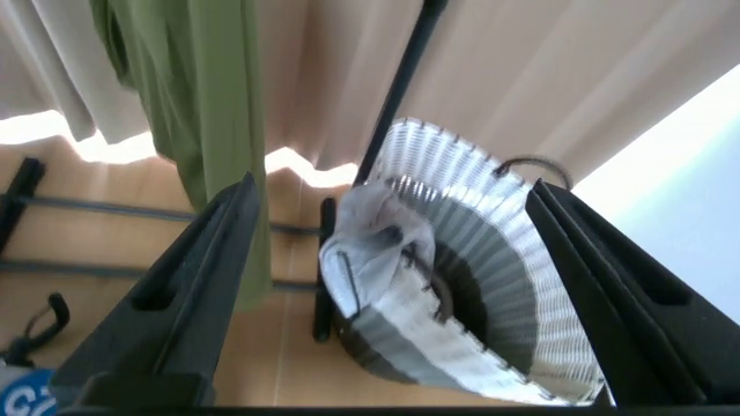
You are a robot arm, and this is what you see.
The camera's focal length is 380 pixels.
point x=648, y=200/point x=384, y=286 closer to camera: Point x=384, y=286.
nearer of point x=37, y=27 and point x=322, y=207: Point x=37, y=27.
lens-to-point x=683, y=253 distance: 811 millimeters.
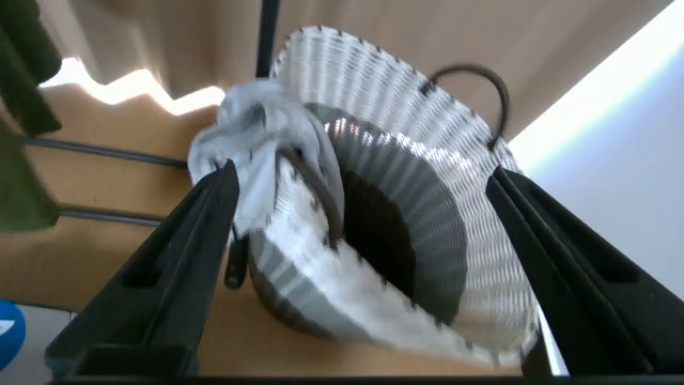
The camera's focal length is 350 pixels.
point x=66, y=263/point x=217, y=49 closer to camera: Point x=66, y=263.
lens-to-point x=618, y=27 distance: 660 millimeters.
